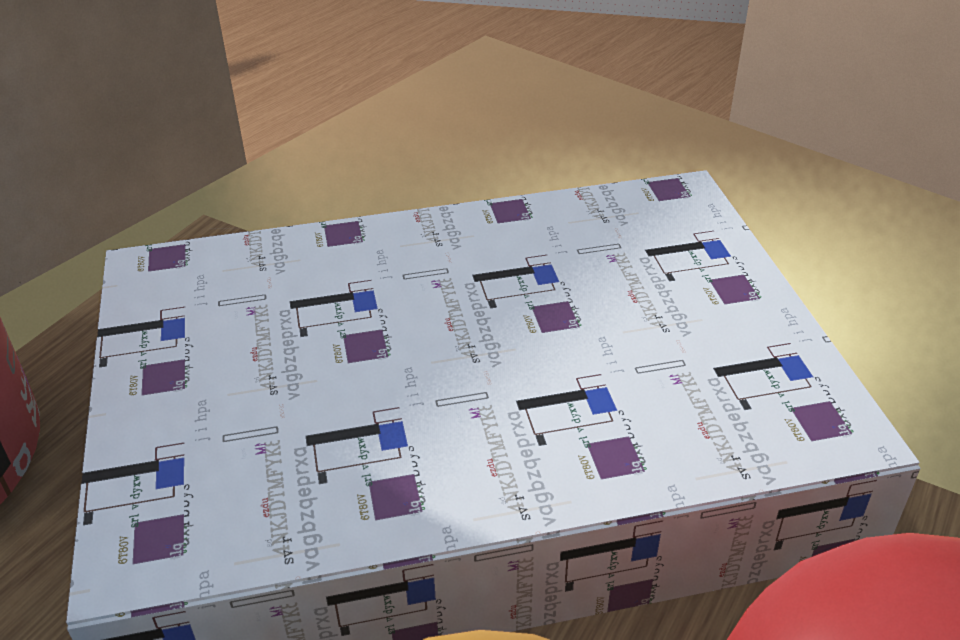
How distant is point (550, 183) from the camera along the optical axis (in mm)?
391

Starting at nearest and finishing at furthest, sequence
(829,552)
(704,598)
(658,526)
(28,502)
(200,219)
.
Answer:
(829,552) < (658,526) < (704,598) < (28,502) < (200,219)

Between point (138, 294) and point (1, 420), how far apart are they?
0.050 m

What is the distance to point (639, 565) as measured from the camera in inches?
9.25

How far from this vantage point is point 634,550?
0.230m

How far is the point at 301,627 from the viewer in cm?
22.2

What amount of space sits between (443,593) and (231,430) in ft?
0.216

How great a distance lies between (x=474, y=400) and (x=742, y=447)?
6.6 cm

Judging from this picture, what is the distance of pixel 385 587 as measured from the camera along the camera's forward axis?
21.9 centimetres

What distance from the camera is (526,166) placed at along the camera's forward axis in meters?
0.400

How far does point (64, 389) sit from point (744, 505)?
8.03 inches

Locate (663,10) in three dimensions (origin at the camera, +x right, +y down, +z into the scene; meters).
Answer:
(0.484, -0.816, 2.643)

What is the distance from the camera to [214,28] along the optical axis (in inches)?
25.77

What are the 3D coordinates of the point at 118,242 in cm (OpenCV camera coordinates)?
(-13.2, -2.8, 36.5)

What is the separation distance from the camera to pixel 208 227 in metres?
0.370

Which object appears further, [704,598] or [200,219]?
[200,219]

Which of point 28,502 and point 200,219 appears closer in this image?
point 28,502

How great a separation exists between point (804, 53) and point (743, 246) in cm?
164.0

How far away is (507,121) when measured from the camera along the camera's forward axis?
0.428m

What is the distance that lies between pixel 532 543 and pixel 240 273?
0.411 ft

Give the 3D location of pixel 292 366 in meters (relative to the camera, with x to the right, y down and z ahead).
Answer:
(-0.049, 0.012, 0.262)

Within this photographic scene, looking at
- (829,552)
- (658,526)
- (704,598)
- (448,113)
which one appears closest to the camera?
(829,552)
